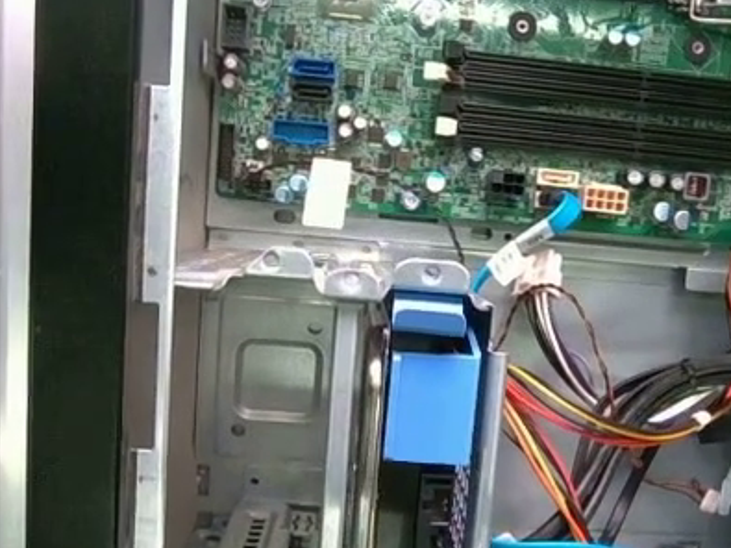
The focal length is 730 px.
The actual distance between the spot at pixel (604, 539) and the spot at pixel (30, 310) is close to ten inches.
Looking through the camera, the spot at pixel (332, 56) is about twelve inches away.
Of the spot at pixel (676, 343) and the spot at pixel (30, 310), nearest the camera position is the spot at pixel (30, 310).
Measured from the camera, the spot at pixel (465, 149) sits behind the spot at pixel (102, 99) by six inches.
Of the spot at pixel (604, 539) and the spot at pixel (65, 489), nearest the camera position is the spot at pixel (65, 489).
A string stretched from the spot at pixel (65, 489) to the spot at pixel (102, 99) would measure three inches.
